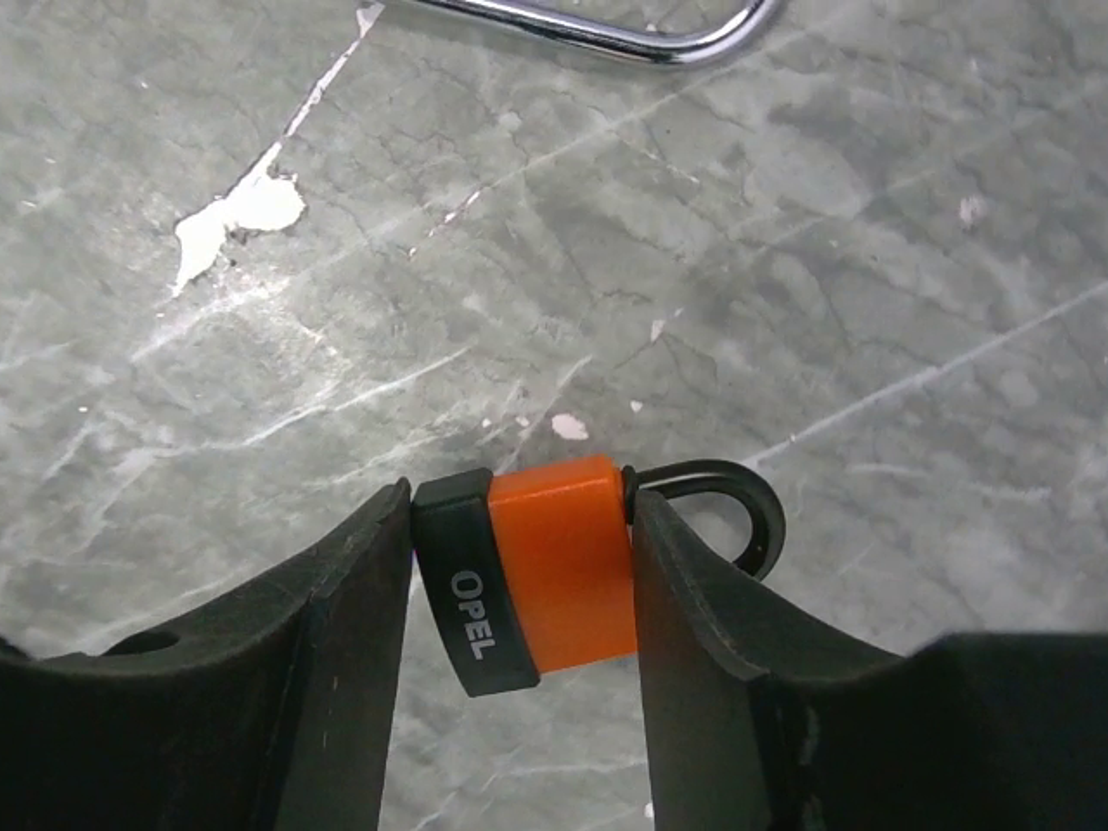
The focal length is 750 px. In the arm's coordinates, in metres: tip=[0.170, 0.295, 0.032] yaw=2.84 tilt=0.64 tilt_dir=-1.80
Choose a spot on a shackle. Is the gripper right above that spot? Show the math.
Shackle: at (603, 33)
Going straight down, the gripper lands at: (523, 506)
Error right in the picture ≈ 0.015 m
Error up in the picture ≈ 0.090 m
Picture right, in the arm's axes = (cos(yaw), sin(yaw)) = (cos(2.84), sin(2.84)) = (-0.955, 0.297)
Picture up, in the arm's axes = (-sin(yaw), cos(yaw)) = (-0.297, -0.955)
Move = error right · picture right + error up · picture up = 0.015 · (-0.955, 0.297) + 0.090 · (-0.297, -0.955) = (-0.041, -0.081) m
Goal = tip + move = (0.170, 0.295) + (-0.041, -0.081) = (0.129, 0.214) m
Distance to move = √((-0.041)² + (-0.081)²) = 0.091 m
Lined up (within 0.02 m)? 0.091 ≥ 0.02, so no
